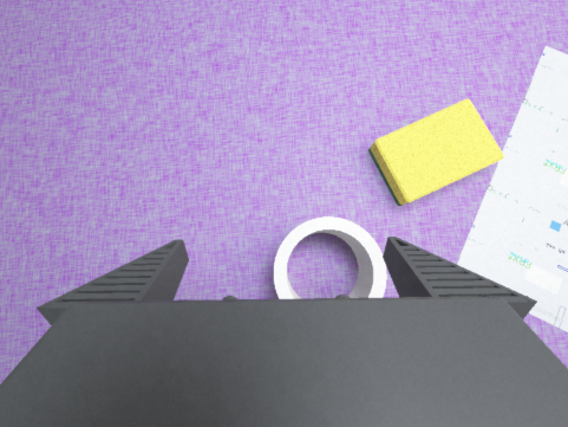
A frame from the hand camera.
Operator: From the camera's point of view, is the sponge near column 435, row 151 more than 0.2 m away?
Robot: yes
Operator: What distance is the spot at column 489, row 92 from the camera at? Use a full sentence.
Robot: The scene depth at the spot at column 489, row 92 is 0.284 m.
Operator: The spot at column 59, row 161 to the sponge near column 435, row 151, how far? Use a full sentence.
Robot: Taking depth into account, the spot at column 59, row 161 and the sponge near column 435, row 151 are 0.413 m apart.
